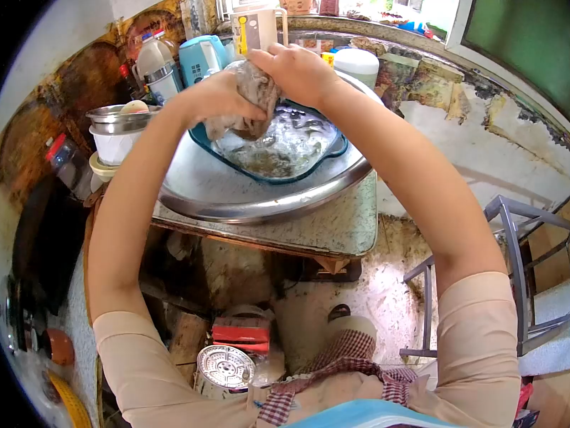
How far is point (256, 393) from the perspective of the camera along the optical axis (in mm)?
204

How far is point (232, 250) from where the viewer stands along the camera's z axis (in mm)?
1129

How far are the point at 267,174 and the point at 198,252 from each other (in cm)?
93.3

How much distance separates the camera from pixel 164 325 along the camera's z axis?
0.662 meters

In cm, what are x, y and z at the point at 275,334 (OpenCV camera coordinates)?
(-5.7, 54.1, 88.3)

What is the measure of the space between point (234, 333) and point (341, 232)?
0.556 meters

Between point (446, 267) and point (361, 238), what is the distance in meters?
0.173

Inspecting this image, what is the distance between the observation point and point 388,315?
885mm

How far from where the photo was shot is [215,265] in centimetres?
109.9

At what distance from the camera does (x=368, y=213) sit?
345 millimetres

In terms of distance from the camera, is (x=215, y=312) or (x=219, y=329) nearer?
(x=219, y=329)

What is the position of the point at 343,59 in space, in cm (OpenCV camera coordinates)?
(12.3, -35.7, 39.8)

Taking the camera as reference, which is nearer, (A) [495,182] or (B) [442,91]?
(B) [442,91]

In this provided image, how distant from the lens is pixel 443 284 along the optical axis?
0.158 m

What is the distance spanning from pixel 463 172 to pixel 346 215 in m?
0.802

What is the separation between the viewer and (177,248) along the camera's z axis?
943mm

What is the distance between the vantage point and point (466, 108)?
1.600 feet

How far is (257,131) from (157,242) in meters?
0.913

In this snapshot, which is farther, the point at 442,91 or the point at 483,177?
the point at 483,177

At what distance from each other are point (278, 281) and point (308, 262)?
0.565ft

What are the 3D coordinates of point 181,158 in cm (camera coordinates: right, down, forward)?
(-18.0, -9.5, 34.0)
